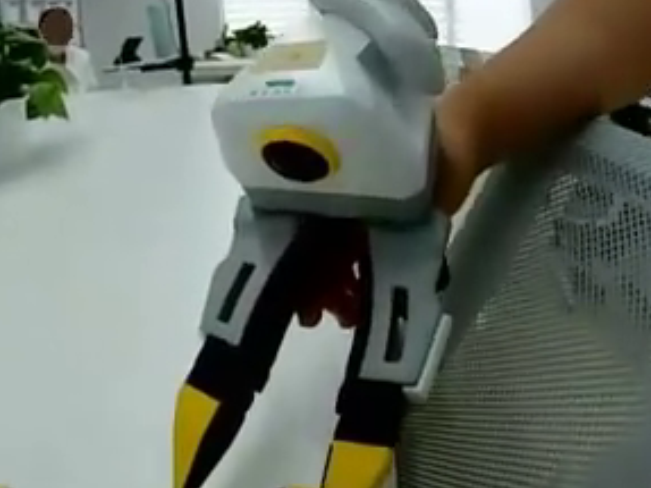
Input: Between the spot at pixel (468,268) and the spot at pixel (116,221), how far is it? Measure in cm. Answer in a sentence.
Output: It's about 39 cm.
Input: which one closer to camera, the spot at pixel (119,171) or the spot at pixel (468,268)? Tell me briefly.
Output: Looks like the spot at pixel (468,268).
Input: what depth is the spot at pixel (559,380) at
Measure in cm. Tell me briefly.
Output: Estimated at 21 cm.
Input: The spot at pixel (157,157) farther than the spot at pixel (116,221) by? Measure in cm. Tell me briefly.
Output: Roughly 26 cm.
Input: What's the depth of the spot at pixel (320,17) in this frame? Measure in cm. Tell me briefly.
Output: Roughly 15 cm.
